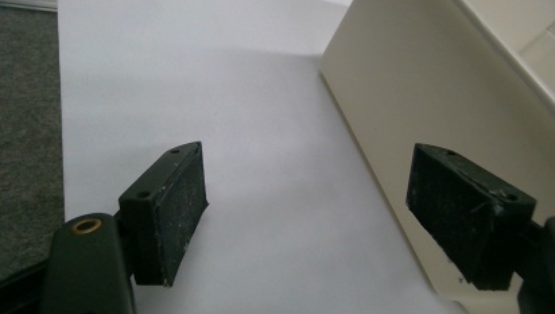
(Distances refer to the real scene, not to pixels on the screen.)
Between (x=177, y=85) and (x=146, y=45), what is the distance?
30mm

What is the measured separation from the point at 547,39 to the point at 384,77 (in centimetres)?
25.8

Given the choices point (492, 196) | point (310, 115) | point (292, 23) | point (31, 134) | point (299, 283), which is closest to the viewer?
point (492, 196)

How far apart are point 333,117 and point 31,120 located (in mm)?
902

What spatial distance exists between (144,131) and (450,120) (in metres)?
0.114

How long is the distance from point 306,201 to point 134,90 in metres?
0.089

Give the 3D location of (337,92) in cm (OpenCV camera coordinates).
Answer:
(3.7, -4.0, 18.1)

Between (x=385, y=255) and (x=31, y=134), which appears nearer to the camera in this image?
(x=385, y=255)

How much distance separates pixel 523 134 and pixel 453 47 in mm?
43

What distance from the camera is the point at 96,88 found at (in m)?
0.111

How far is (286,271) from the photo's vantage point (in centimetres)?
9.9

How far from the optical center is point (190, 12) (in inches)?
6.96

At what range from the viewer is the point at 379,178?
160mm

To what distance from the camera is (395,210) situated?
0.501 feet

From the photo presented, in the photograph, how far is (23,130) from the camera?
2.442 feet

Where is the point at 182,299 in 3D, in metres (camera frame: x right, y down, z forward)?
(-0.028, 0.043, 0.087)

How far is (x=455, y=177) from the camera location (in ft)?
0.257

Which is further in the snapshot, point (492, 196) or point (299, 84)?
point (299, 84)

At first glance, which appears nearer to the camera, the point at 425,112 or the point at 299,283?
the point at 299,283

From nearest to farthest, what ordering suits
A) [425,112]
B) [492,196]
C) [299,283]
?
[492,196]
[299,283]
[425,112]

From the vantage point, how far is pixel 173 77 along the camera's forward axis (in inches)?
5.45

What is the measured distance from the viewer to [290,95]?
173 mm

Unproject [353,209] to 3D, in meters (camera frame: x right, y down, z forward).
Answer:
(0.038, 0.026, 0.147)
